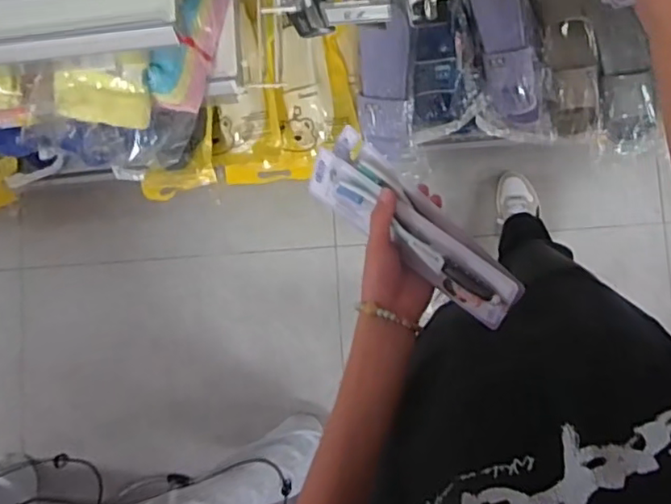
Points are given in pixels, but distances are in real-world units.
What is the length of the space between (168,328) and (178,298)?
0.085 meters

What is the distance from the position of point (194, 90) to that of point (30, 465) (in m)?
1.103

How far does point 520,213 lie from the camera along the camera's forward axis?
1.346 m

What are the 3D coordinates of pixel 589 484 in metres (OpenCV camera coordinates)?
(0.119, 0.108, 0.278)

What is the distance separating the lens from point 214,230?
5.116ft

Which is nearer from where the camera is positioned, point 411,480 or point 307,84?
point 411,480

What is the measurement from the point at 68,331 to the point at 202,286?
357 millimetres

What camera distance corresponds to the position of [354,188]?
58.2cm

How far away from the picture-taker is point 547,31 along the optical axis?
1206 millimetres

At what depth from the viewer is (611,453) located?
0.292 meters

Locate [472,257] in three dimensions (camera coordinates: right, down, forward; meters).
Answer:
(0.124, 0.004, 0.530)

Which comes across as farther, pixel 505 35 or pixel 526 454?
pixel 505 35

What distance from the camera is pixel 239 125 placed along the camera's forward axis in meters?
1.283

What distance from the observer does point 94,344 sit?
1653mm

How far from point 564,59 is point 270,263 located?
868 mm

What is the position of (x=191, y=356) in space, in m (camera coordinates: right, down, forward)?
(-0.366, 0.266, 1.656)

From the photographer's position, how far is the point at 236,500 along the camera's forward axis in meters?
1.196

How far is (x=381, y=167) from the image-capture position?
57.9cm

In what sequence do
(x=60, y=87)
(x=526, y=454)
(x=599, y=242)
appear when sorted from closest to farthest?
1. (x=526, y=454)
2. (x=60, y=87)
3. (x=599, y=242)

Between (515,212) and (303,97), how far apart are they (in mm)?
556

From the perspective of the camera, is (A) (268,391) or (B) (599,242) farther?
(A) (268,391)

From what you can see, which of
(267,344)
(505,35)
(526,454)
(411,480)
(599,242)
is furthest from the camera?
(267,344)

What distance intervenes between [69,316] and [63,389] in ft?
0.607
